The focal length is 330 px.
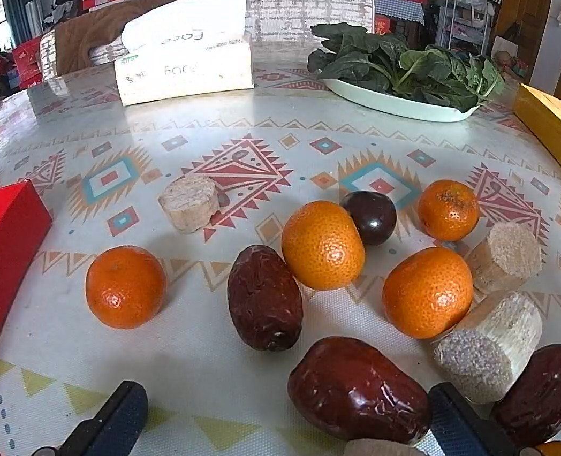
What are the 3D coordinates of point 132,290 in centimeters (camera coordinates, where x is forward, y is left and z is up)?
(11.0, 5.4, -2.1)

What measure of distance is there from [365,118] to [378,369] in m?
0.233

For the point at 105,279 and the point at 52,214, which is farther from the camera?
the point at 52,214

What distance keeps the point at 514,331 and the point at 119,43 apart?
940mm

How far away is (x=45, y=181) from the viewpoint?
0.221 meters

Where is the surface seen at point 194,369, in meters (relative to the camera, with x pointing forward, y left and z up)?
(0.113, 0.033, -0.052)

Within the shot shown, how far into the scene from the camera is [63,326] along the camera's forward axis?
126mm

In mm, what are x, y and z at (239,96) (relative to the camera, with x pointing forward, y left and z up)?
(305, 40, 131)

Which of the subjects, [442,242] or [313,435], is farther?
[442,242]

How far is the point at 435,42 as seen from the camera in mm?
3019

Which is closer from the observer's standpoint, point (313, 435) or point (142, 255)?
point (313, 435)

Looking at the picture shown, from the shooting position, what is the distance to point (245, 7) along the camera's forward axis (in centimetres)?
28.2

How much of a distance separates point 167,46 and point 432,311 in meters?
0.322

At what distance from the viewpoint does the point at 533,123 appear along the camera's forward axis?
29.1 centimetres

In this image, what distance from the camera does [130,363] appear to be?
0.114m

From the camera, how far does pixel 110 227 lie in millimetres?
173

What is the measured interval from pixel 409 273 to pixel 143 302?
97 mm

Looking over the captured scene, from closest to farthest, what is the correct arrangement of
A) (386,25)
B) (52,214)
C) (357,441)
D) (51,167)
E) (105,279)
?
(357,441), (105,279), (52,214), (51,167), (386,25)

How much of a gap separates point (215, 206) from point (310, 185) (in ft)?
0.193

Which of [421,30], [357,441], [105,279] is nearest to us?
[357,441]

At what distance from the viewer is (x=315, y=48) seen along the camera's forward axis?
0.465 m

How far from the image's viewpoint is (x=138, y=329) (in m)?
0.125

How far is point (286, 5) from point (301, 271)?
2.559ft
